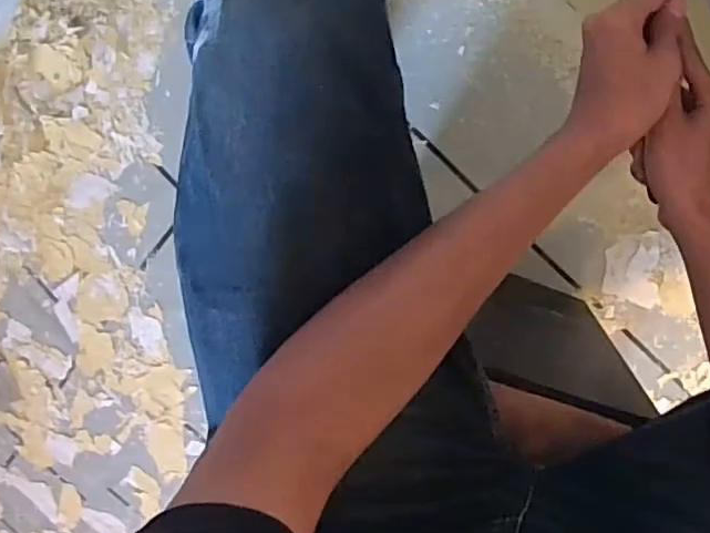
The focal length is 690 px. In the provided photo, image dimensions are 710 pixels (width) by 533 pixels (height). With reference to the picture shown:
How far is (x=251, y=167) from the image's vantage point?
0.336 m

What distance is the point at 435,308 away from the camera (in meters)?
0.360

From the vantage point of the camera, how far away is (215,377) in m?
0.398

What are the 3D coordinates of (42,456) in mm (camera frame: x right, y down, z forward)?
(-551, 332, 1061)

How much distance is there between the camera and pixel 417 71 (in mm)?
839

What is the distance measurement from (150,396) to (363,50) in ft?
2.637

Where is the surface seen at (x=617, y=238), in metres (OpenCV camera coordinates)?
(0.353, -0.034, 0.873)

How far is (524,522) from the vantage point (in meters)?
0.440

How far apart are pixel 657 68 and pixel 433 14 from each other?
1.610 ft

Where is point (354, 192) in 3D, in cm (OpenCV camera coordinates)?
(-0.1, -3.8, 35.0)

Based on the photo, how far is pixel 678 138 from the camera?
399 millimetres

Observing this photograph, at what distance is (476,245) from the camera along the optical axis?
1.200 ft

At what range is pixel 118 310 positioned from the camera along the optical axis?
3.165 feet

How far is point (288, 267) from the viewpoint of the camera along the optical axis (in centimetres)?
35.5
